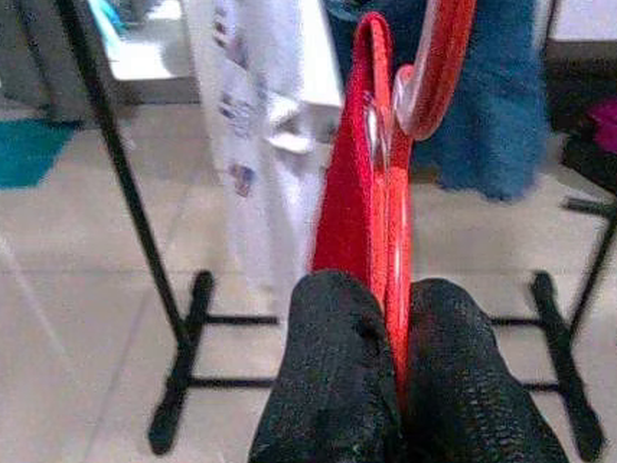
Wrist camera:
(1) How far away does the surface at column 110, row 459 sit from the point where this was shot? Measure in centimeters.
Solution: about 88.2 centimeters
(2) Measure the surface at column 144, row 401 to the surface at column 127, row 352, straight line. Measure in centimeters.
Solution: about 11.3 centimeters
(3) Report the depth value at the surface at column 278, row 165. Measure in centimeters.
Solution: about 61.9 centimeters
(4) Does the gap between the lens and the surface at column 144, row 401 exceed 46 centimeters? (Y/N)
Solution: Y
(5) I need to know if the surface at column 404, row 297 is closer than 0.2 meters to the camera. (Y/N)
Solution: Y
